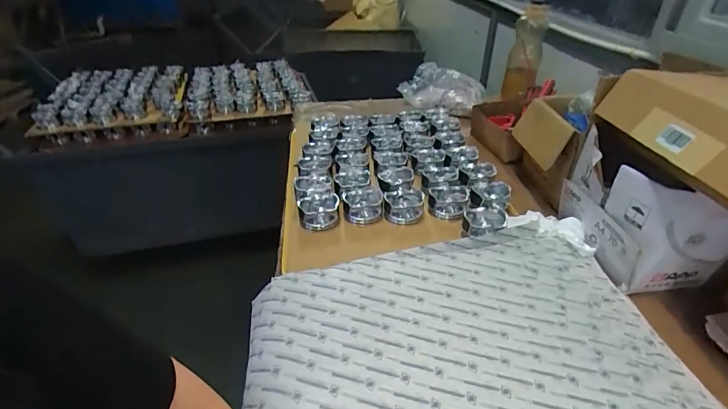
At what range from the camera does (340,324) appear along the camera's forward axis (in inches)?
23.42

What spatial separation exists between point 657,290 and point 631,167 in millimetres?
229

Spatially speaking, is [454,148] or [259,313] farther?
[454,148]

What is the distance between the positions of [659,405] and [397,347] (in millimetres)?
329

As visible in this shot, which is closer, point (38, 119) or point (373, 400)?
point (373, 400)

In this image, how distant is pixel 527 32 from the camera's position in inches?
48.07

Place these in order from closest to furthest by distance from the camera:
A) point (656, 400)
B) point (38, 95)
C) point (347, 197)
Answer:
1. point (656, 400)
2. point (347, 197)
3. point (38, 95)

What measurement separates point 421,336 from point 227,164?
1249mm

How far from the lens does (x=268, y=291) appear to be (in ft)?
2.199

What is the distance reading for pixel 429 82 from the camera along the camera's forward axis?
1380mm

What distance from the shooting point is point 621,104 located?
65.5 centimetres

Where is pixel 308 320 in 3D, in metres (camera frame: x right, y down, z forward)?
(-0.085, 0.176, 0.604)

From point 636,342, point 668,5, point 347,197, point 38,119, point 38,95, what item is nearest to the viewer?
point 636,342

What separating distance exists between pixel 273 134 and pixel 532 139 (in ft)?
3.351

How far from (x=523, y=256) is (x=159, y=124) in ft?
4.692

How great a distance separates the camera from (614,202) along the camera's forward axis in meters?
0.675

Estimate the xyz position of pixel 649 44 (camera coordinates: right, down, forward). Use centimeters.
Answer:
(69.9, -39.3, 97.6)

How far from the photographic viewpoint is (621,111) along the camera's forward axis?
651 millimetres

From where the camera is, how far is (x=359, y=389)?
51.2 cm

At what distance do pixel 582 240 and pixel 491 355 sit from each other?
0.329 meters

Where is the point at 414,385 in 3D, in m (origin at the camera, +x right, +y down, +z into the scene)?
(0.065, 0.235, 0.517)

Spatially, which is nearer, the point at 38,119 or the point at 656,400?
the point at 656,400

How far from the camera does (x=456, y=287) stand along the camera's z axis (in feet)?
2.155
